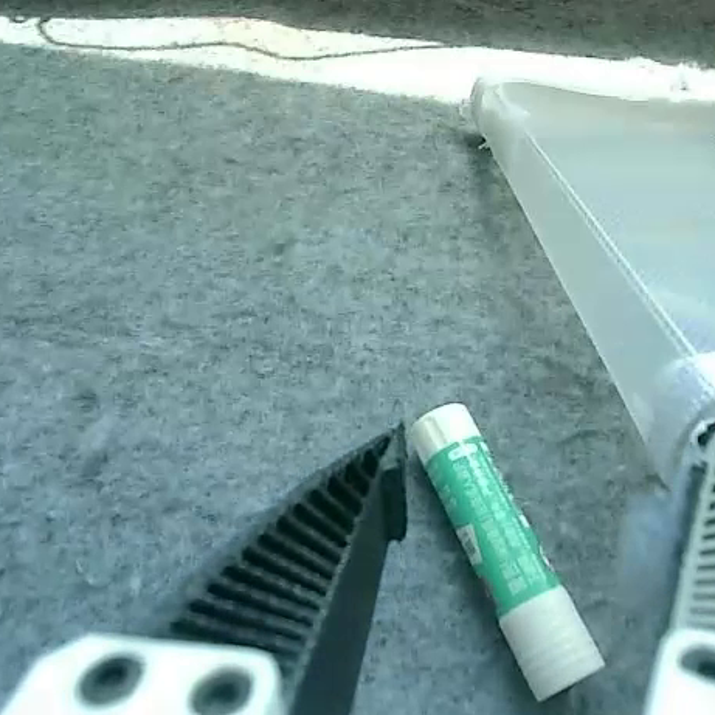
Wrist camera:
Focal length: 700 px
How wide is the green-and-white glue stick at (554, 649), so I know how far to open the claw? No need to be exact.
2 cm
From where this photo was taken, how far away is the green-and-white glue stick at (554, 649)?
Options: 12 cm | 17 cm
17 cm
how long the green-and-white glue stick at (554, 649) is?
Options: 8 cm | 14 cm
8 cm
